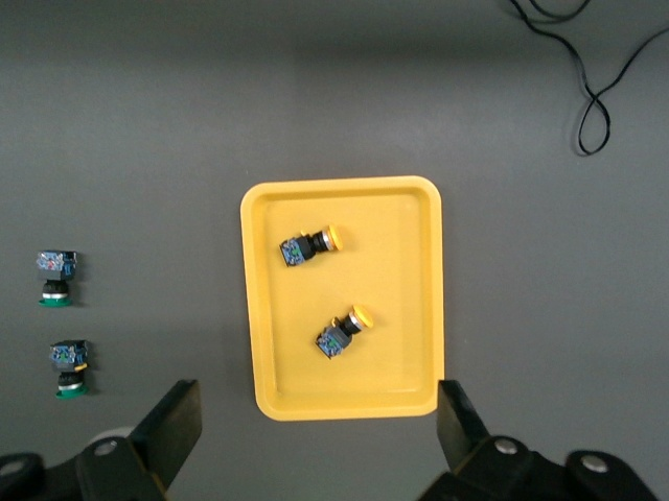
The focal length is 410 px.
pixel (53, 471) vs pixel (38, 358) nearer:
pixel (53, 471)
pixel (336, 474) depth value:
60.7cm
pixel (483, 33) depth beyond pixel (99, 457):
42.7cm
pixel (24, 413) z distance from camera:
60.5cm
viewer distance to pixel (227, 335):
58.6cm
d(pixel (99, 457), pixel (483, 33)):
60.1cm
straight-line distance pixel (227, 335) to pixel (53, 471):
49.4cm
